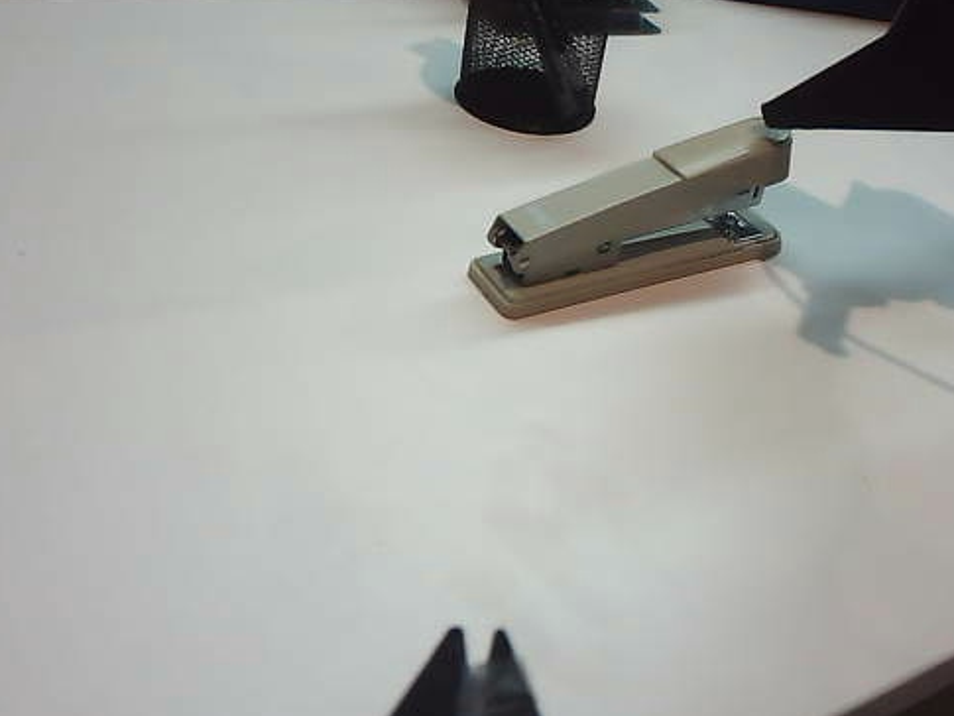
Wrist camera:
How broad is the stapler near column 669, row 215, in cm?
5.2
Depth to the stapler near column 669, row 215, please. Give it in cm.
38.1
